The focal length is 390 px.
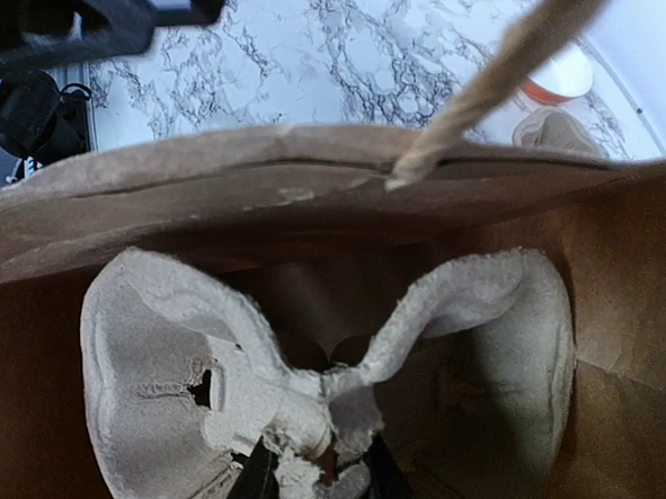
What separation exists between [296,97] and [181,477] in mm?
400

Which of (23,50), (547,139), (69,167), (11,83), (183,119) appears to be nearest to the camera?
(69,167)

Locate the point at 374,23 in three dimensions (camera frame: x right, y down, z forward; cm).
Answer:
(5.8, -29.9, 45.4)

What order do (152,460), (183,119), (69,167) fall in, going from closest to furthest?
1. (69,167)
2. (152,460)
3. (183,119)

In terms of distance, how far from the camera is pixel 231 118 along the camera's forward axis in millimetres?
416

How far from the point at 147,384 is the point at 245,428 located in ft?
0.124

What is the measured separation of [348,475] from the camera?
0.225 feet

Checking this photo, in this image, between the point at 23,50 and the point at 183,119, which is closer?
the point at 23,50

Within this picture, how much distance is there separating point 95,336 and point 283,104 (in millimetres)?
367

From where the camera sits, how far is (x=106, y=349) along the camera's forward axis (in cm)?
11.0

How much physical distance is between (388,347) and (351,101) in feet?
1.296

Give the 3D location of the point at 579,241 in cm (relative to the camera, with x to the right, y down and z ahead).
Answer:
(8.6, -0.3, 11.7)

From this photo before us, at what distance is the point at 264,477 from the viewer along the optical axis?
69 mm

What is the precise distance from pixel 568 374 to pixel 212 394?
12.7 centimetres

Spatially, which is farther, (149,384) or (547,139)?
(547,139)

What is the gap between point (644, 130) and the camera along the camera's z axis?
416 mm

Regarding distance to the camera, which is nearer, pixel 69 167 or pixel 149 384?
pixel 69 167

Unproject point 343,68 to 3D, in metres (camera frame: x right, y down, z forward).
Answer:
(0.014, -0.217, 0.433)

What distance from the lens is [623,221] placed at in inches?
3.86

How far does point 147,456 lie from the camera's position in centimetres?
11.4

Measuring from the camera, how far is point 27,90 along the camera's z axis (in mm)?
289

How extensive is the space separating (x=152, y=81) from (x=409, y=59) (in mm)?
329

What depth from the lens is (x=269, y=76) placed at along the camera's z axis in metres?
0.432
